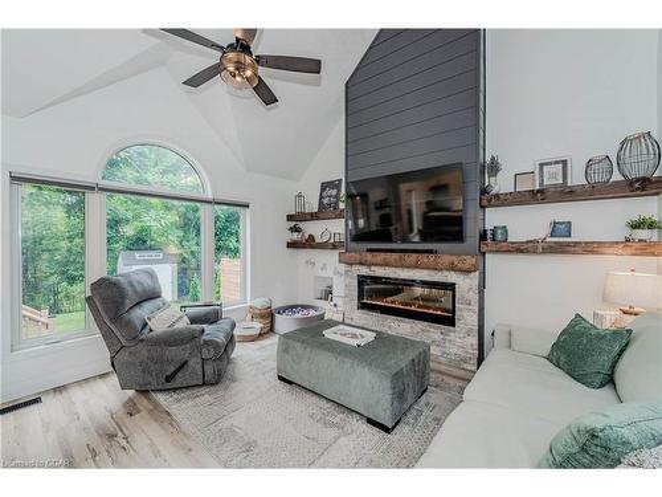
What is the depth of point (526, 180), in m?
2.72
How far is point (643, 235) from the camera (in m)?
2.10
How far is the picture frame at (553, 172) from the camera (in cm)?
255.3
